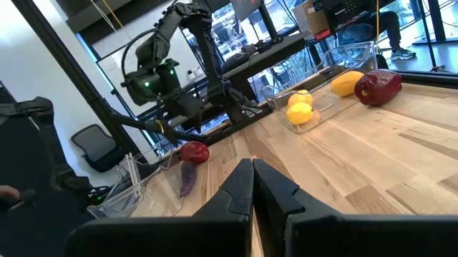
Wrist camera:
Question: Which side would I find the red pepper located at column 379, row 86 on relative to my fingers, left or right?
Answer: right

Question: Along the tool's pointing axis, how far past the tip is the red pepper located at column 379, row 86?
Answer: 0.351 meters

